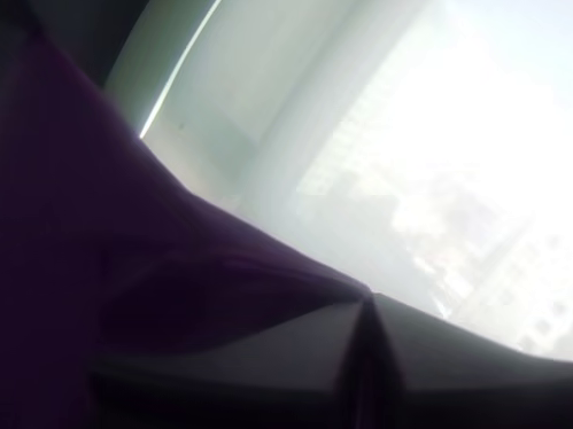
Assess if point x=149, y=38 is at a larger distance from the camera than point x=551, y=187. Yes
How far away does point x=198, y=124 sit from the point where this was shot? Approximately 1.192 m
Straight-line distance, point x=149, y=38 to point x=449, y=290? Approximately 1.444 m
